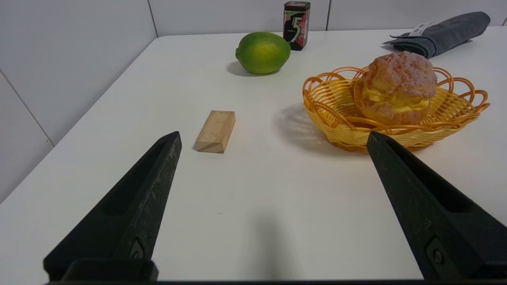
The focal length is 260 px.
To crop the bun out of the photo while keeping the wooden block located at column 212, row 141, which edge should you trim from: top or bottom?

top

Suppose the picture is spun 180°: on which side of the wooden block located at column 212, row 141 does the bun land, right or left?

left

If the bun drifted to the right in the image and the wooden block located at column 212, row 141 didn't move, would the two get closer horizontally?

no

Starting a slow downward pan at the top of the picture, which would a viewer see before the other: the wooden block located at column 212, row 141 or the bun?

the bun

